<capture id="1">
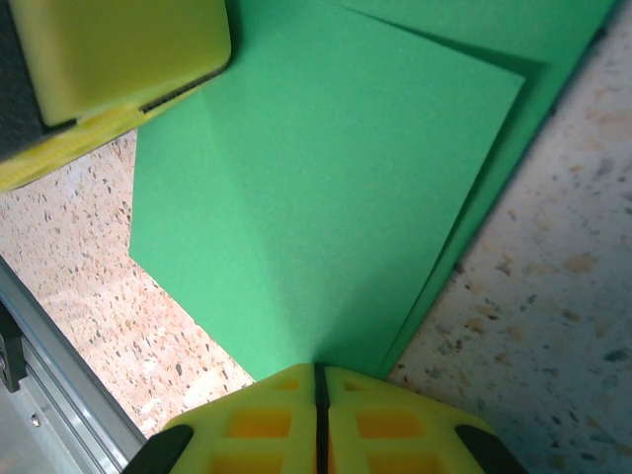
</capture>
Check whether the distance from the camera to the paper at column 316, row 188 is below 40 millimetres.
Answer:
Nope
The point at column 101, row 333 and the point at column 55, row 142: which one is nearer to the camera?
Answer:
point at column 55, row 142
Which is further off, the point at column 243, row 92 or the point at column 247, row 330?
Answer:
point at column 247, row 330
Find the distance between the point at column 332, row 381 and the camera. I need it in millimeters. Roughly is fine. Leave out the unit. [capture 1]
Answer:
78
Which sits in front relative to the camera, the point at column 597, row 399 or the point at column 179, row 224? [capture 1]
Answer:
point at column 597, row 399
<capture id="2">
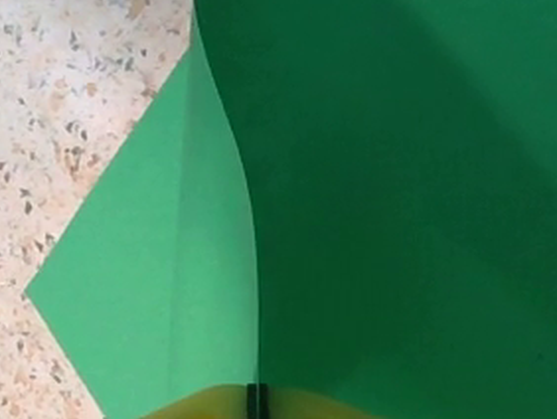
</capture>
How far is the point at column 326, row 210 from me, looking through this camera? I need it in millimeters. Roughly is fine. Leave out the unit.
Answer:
126
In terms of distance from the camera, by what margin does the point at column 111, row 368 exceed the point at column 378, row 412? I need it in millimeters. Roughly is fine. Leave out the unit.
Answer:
33
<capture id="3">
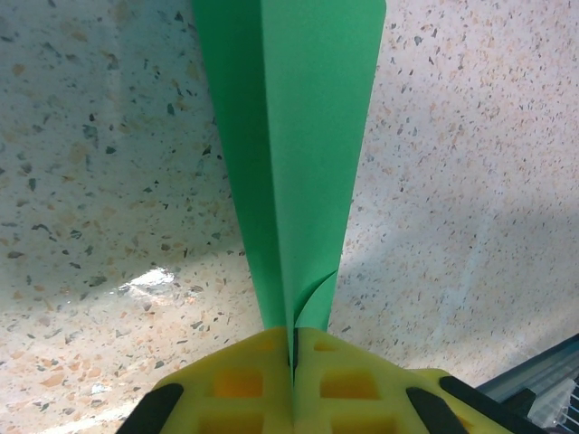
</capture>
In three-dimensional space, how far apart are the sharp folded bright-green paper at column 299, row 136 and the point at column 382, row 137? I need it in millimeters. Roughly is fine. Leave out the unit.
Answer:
44
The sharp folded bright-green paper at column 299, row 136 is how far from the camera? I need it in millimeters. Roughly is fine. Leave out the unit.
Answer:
115
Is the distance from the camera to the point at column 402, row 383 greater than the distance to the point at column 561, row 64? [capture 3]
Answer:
Nope
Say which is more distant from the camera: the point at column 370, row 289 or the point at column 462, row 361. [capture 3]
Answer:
point at column 462, row 361
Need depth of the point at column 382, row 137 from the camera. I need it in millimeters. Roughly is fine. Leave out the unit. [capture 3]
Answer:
142
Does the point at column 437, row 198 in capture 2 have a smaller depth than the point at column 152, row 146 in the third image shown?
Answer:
Nope
